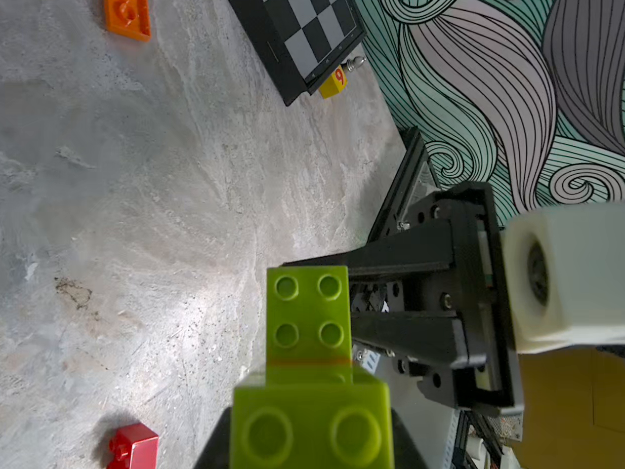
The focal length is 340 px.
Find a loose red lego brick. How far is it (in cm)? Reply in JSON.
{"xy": [132, 458], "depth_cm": 24.1}
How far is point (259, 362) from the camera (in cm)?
36.6
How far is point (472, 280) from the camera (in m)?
0.16
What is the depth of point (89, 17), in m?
0.27
